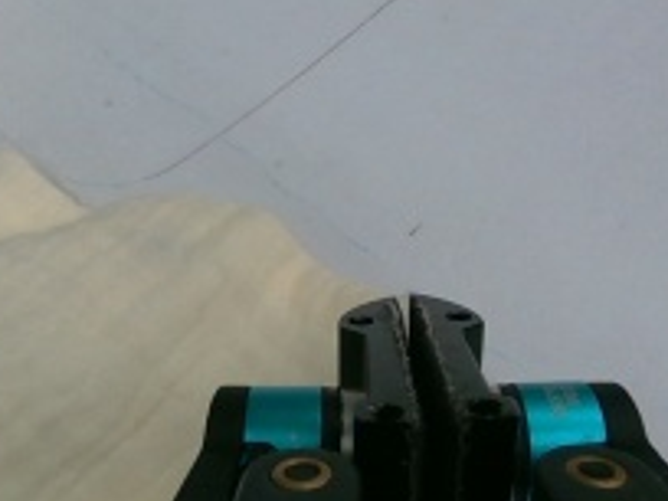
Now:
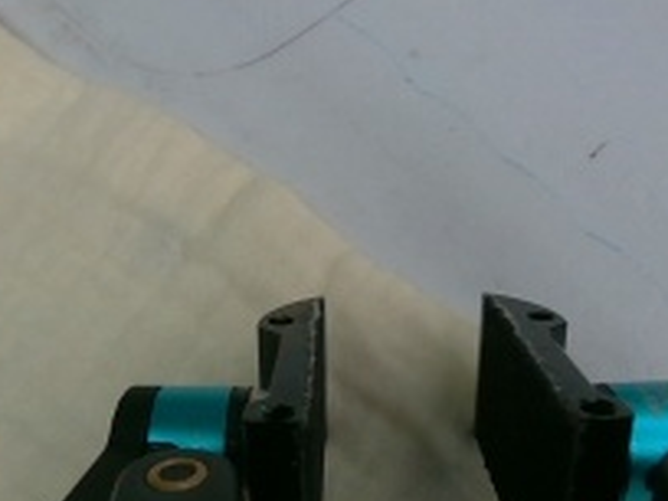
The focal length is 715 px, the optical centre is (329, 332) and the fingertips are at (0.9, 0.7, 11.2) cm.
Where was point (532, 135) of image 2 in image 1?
[367, 221]
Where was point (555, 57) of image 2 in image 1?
[383, 162]
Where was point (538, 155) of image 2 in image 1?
[372, 235]
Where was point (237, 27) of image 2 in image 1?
[145, 149]
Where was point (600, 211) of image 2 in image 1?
[418, 274]
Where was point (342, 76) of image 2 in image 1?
[225, 183]
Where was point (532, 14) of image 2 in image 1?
[366, 131]
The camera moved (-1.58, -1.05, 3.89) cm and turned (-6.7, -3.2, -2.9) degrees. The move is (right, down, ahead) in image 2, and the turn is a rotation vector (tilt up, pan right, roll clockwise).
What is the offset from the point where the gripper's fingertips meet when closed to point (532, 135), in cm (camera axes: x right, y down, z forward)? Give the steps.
In image 1: (367, 221)
Lens distortion: small
Corrected for the turn = (367, 221) rotated by (6.7, 3.2, 2.9) degrees = (417, 136)
Parallax in x = 417 − 532 = -115 px
Pixels from centre = 417 − 329 = 88 px
Depth = (focal length × move right − pixels from centre × move ahead) / parallax = (715 × (-1.58) − 88 × 3.89) / (-115) = (-1129.7 − 342.32) / (-115) = -1472.02 / (-115) = 12.8 cm
Right of the camera = (x − centre x) × depth / focal length = (532 − 329) × 12.8 / 715 = 3.6 cm
Down from the camera = (y − centre y) × depth / focal length = (135 − 332) × 12.8 / 715 = -3.5 cm
From the fingertips = (right, down, depth) − fingertips = (3.6, -3.5, 12.8) − (0.9, 0.7, 11.2) = (2.7, -4.2, 1.6) cm
Would closing now pinch that exact spot? no
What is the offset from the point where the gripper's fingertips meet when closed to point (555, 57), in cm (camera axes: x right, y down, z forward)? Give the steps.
In image 1: (383, 162)
Lens distortion: small
Corrected for the turn = (383, 162) rotated by (6.7, 3.2, 2.9) degrees = (437, 73)
Parallax in x = 437 − 555 = -118 px
Pixels from centre = 437 − 329 = 108 px
Depth = (focal length × move right − pixels from centre × move ahead) / parallax = (715 × (-1.58) − 108 × 3.89) / (-118) = (-1129.7 − 420.12) / (-118) = -1549.82 / (-118) = 13.1 cm
Right of the camera = (x − centre x) × depth / focal length = (555 − 329) × 13.1 / 715 = 4.1 cm
Down from the camera = (y − centre y) × depth / focal length = (57 − 332) × 13.1 / 715 = -5.0 cm
From the fingertips = (right, down, depth) − fingertips = (4.1, -5.0, 13.1) − (0.9, 0.7, 11.2) = (3.2, -5.7, 1.9) cm
Would closing now pinch that exact spot? no
